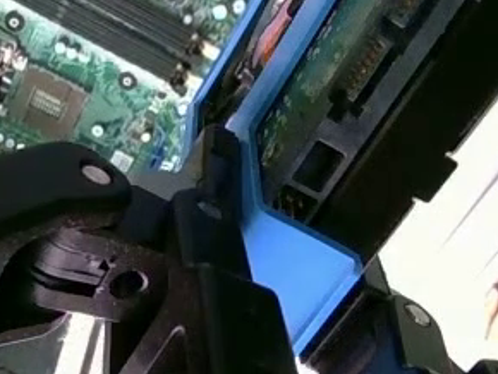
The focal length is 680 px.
The real width of the processor chip @ (x=48, y=103) is roughly 41mm.
